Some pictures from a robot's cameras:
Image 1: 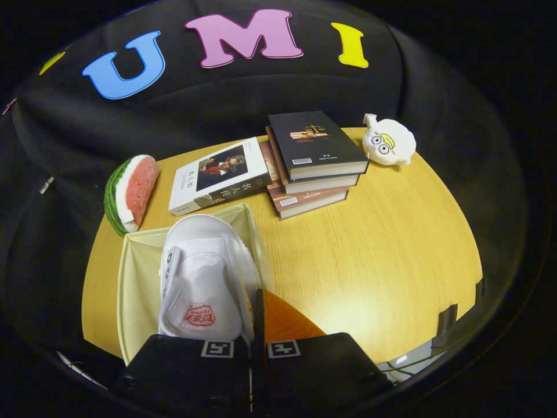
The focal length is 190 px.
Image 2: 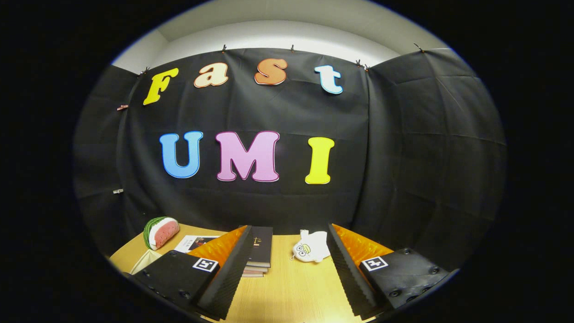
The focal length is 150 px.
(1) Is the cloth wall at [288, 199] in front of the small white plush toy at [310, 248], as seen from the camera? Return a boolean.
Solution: false
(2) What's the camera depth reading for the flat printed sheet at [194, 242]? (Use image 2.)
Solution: The camera is 492 mm from the flat printed sheet at [194, 242].
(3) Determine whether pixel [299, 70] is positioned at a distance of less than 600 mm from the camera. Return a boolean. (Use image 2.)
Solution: false
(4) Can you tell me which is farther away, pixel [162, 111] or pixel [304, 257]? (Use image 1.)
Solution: Pixel [162, 111] is the more distant one.
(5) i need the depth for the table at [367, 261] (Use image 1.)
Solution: The depth is 331 mm.
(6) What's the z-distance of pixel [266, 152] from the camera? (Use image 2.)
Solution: Close to 814 mm.
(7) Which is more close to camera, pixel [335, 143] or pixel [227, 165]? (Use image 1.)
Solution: That would be pixel [335, 143].
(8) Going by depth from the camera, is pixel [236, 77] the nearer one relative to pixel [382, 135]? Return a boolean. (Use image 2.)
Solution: true
